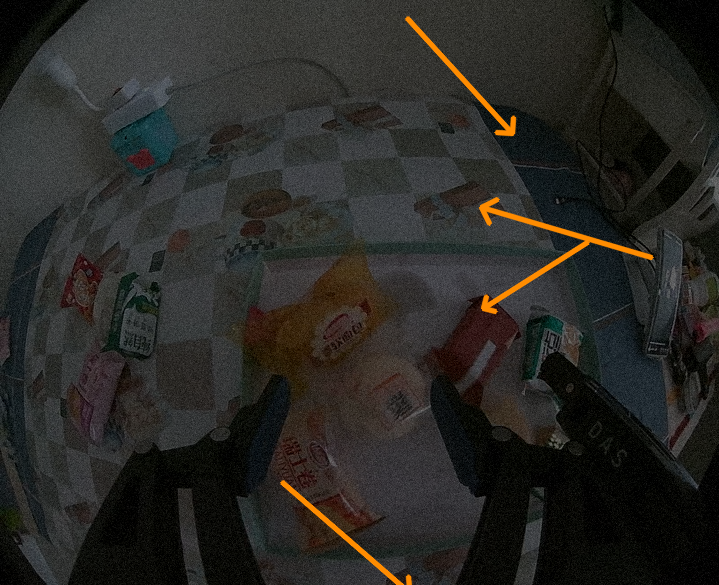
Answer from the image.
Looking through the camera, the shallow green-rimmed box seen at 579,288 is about 0.20 m away.
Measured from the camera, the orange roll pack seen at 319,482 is 0.14 m away.
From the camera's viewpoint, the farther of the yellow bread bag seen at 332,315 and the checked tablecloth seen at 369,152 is the checked tablecloth.
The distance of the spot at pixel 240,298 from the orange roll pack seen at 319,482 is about 0.16 m.
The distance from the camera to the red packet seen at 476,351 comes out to 0.18 m.
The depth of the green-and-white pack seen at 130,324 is 0.18 m.
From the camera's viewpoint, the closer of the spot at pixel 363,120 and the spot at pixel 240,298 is the spot at pixel 240,298.
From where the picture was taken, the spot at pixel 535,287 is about 0.22 m away.
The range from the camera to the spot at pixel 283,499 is 0.17 m.
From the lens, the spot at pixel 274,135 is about 0.29 m away.
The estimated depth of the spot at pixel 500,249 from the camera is 0.21 m.
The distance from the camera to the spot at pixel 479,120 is 0.31 m.
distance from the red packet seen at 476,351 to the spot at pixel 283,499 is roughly 0.18 m
